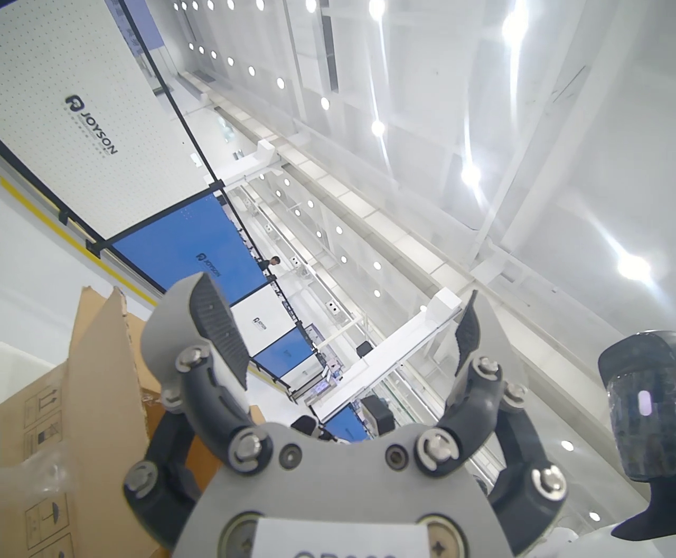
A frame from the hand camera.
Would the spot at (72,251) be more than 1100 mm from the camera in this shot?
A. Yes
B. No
A
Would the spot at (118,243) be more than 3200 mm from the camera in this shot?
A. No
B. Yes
A
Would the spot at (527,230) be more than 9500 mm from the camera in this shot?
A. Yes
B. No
B
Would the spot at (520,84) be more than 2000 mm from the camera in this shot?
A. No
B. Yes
B
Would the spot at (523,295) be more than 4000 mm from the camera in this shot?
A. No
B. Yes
B
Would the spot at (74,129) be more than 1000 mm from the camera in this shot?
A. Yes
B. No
A
